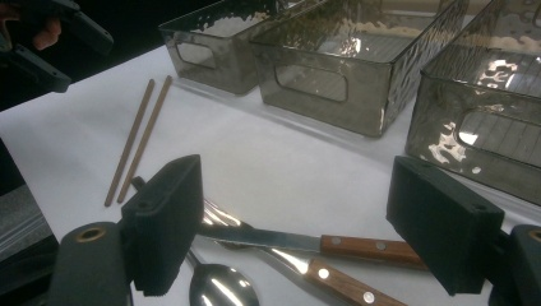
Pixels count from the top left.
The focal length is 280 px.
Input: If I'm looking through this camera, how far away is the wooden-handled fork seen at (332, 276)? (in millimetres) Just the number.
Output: 161
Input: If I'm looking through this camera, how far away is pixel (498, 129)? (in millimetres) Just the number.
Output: 175
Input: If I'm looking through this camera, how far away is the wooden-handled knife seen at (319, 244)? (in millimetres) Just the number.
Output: 182
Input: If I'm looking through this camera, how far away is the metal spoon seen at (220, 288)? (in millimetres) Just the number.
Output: 177
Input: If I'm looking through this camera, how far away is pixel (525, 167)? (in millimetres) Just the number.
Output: 177
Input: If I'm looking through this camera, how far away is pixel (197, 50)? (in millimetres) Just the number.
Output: 362
